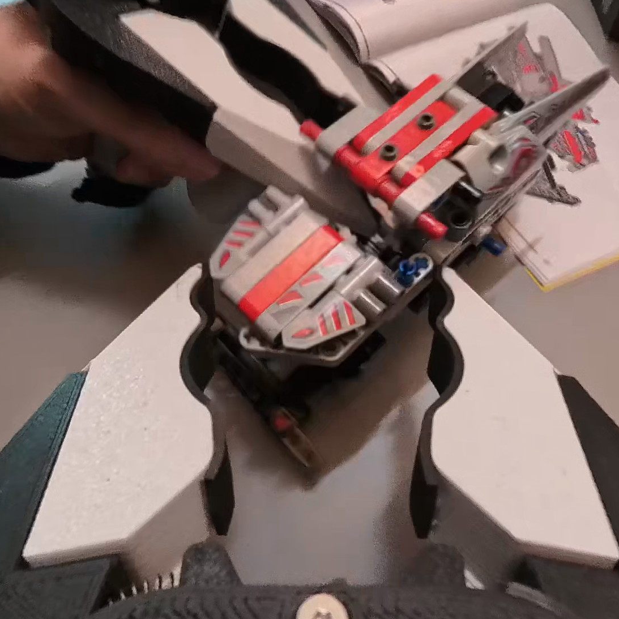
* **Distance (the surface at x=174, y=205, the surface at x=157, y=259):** 3.6 centimeters
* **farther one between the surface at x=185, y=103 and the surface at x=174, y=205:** the surface at x=174, y=205
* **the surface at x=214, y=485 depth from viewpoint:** 7.2 centimeters
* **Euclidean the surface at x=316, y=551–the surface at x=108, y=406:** 11.5 centimeters
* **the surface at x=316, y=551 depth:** 16.5 centimeters
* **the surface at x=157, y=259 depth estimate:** 23.4 centimeters
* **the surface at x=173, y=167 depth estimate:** 17.5 centimeters
